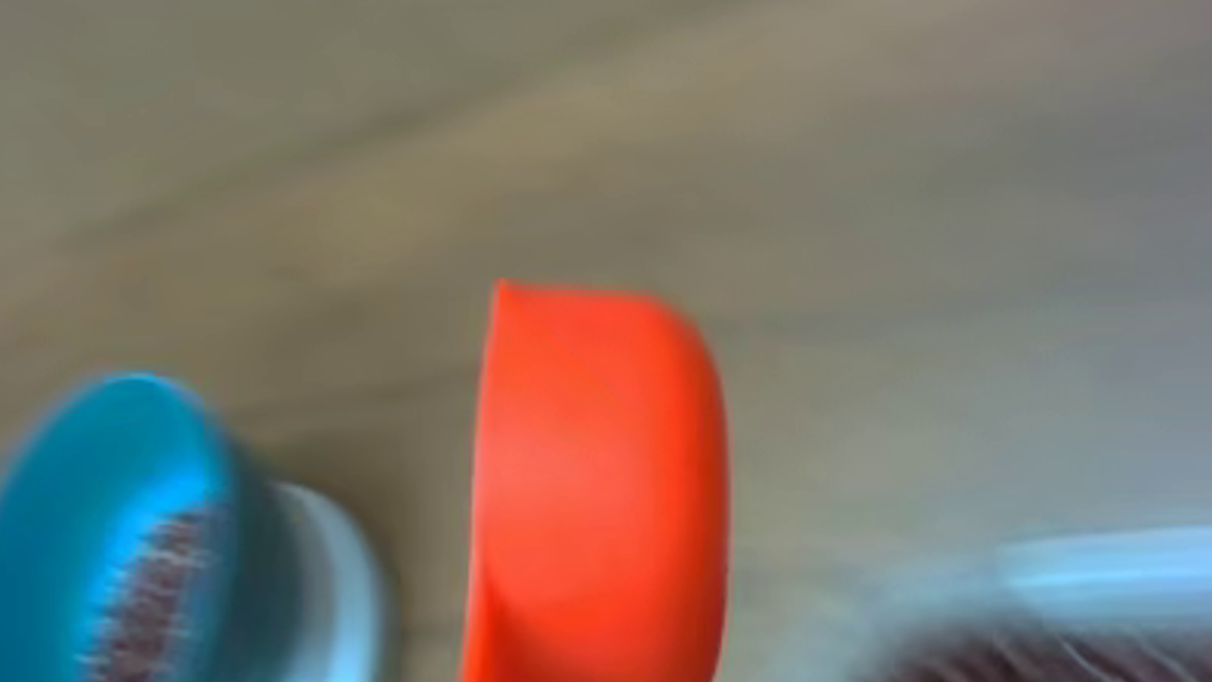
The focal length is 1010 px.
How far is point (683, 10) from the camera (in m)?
0.439
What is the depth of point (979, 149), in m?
0.336
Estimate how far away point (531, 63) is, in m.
0.483
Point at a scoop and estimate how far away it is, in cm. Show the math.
Location: (599, 449)
Opposite edges: (469, 599), (721, 619)
Apparent span = √((721 - 469)² + (619 - 599)²) = 253 px
Physical span ≈ 2.8 cm
Distance from the camera = focal length × physical span / apparent span = 1010 × 2.8 / 253 = 11.2 cm
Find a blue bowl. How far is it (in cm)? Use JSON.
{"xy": [134, 458], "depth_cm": 42.8}
